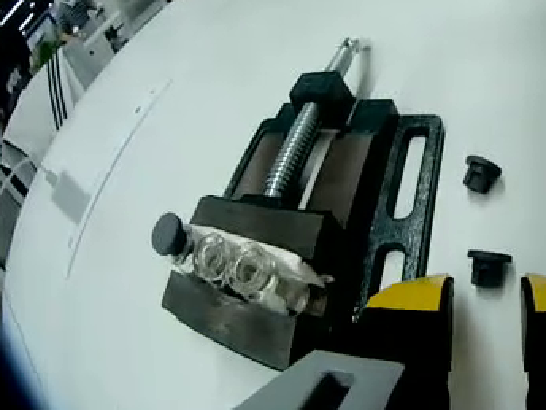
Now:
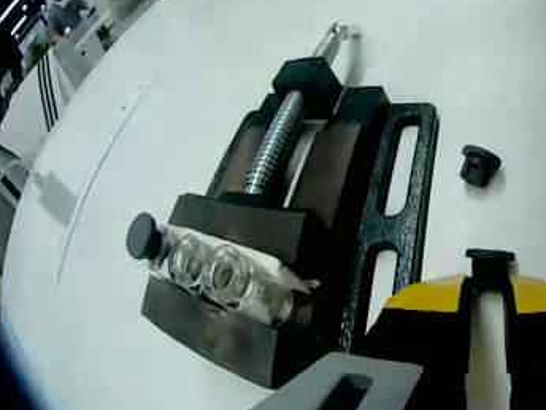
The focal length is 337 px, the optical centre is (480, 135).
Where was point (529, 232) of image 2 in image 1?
[529, 235]
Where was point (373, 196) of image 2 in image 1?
[383, 200]
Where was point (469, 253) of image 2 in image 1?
[470, 254]
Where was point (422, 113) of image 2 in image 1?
[430, 124]
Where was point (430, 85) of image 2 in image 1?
[437, 96]
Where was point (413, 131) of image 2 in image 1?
[421, 140]
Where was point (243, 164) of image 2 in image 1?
[261, 169]
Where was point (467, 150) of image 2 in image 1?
[470, 159]
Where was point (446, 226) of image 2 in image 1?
[450, 229]
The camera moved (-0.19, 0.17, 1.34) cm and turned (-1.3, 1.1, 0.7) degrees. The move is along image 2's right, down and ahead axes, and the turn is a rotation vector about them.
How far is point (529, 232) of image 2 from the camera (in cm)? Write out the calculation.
Same point in image 1: (529, 235)
Lens distortion: small
Without the rotation = (529, 235) rotated by (1.3, -1.1, -0.7) degrees = (523, 226)
Parallax in x = 523 - 529 = -6 px, too small to triangulate
Depth: about 13.8 cm
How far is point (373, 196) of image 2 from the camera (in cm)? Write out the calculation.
Same point in image 1: (383, 200)
Lens distortion: small
Without the rotation = (383, 200) rotated by (1.3, -1.1, -0.7) degrees = (377, 194)
Parallax in x = 377 - 373 = 4 px, too small to triangulate
Depth: about 14.5 cm
